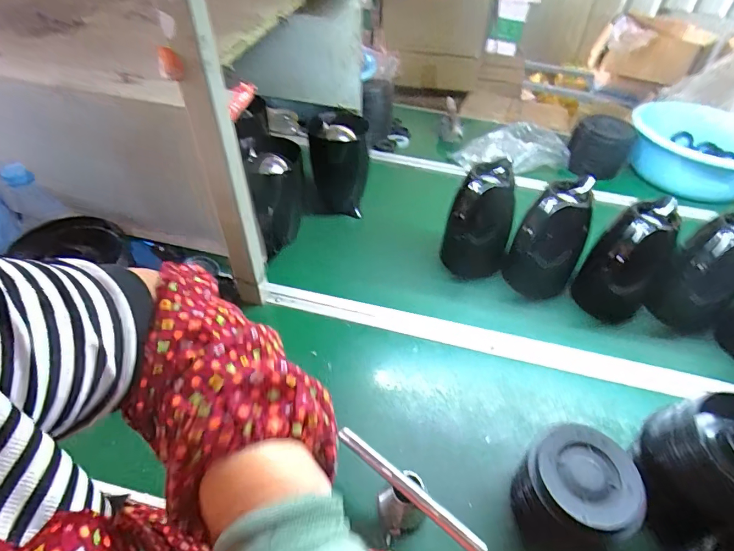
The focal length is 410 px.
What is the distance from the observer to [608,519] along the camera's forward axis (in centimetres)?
40.2

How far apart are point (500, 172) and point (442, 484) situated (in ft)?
1.705

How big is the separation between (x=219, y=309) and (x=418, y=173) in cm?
83.9

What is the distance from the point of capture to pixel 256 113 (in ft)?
3.166

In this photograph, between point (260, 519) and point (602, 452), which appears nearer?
point (260, 519)

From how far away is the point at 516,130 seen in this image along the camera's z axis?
1.151 m

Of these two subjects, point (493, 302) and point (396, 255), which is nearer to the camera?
point (493, 302)

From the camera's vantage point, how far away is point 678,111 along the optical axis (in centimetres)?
111.6

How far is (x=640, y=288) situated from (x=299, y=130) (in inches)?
37.06

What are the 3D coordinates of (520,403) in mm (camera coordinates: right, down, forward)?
(235, 195, 607)

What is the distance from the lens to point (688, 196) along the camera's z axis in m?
1.044

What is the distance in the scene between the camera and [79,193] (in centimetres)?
72.2

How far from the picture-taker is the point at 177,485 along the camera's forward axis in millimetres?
237

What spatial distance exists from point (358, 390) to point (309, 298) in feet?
0.674

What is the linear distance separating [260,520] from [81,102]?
637 millimetres

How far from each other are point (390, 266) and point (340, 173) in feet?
0.736

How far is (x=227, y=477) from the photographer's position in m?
0.234

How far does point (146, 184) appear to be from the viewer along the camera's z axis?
68.1 centimetres

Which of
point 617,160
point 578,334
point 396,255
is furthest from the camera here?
point 617,160

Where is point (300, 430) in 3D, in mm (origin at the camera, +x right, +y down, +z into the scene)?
(-41, 98, 263)

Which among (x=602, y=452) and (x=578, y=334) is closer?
(x=602, y=452)

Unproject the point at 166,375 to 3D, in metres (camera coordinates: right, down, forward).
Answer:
(-0.129, 0.065, 0.277)

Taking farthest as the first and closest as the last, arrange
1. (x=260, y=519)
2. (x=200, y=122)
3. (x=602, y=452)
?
(x=200, y=122) > (x=602, y=452) > (x=260, y=519)
